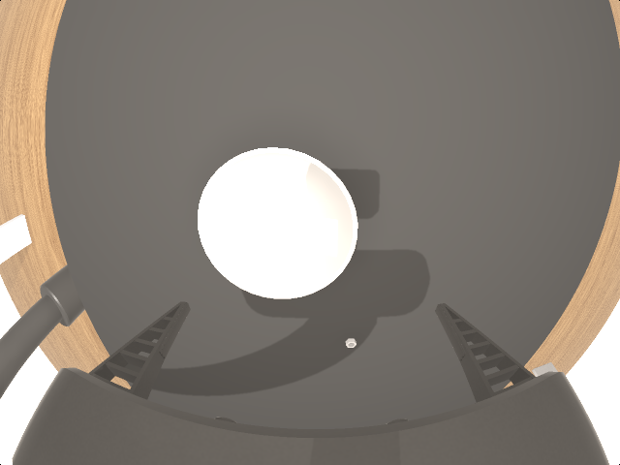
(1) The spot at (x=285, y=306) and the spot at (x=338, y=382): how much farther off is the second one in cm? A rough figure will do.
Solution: Approx. 5 cm
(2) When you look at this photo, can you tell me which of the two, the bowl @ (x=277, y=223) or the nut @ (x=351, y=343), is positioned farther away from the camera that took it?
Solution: The nut
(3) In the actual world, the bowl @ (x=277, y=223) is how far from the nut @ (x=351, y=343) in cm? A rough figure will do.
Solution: Approx. 15 cm
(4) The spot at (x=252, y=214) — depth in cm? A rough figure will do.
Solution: Approx. 17 cm
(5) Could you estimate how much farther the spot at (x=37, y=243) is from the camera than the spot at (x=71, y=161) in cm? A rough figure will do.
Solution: Approx. 85 cm
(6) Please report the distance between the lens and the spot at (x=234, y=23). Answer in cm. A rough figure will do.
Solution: Approx. 12 cm
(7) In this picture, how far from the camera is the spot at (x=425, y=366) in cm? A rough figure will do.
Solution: Approx. 25 cm
